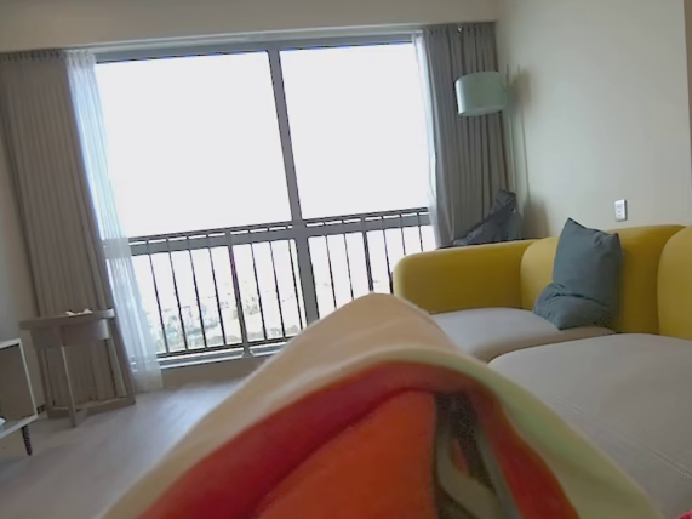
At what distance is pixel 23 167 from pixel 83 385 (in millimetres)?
1196

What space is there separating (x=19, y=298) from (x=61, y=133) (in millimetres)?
900

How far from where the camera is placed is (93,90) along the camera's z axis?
3.539 m

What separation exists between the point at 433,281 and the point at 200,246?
154.6cm

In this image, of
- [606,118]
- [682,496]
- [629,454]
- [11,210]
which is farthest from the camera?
[11,210]

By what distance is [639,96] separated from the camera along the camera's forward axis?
2212 millimetres

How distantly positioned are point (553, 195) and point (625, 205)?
0.673 m

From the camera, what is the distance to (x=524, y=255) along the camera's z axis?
9.018 ft

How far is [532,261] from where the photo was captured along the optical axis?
2.612 metres

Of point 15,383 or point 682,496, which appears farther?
point 15,383

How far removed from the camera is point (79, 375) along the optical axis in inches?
126.49

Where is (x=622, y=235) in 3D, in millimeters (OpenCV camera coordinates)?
(860, -76, 1797)

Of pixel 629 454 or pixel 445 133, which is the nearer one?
pixel 629 454

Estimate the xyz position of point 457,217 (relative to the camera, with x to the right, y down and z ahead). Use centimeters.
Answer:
(68.2, -25.4, 363.8)

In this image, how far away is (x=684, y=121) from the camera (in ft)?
6.464

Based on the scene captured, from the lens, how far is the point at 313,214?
3754mm

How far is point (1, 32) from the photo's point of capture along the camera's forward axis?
3.458 metres

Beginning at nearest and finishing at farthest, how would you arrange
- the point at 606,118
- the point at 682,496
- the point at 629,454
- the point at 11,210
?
the point at 682,496 → the point at 629,454 → the point at 606,118 → the point at 11,210

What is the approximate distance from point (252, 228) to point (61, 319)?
3.866 feet

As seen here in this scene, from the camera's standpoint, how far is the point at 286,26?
355.4 cm

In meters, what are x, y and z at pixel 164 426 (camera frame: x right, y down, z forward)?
(-0.807, 0.749, 2.743)

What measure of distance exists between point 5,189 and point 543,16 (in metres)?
2.884

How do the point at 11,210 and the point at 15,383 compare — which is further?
the point at 11,210
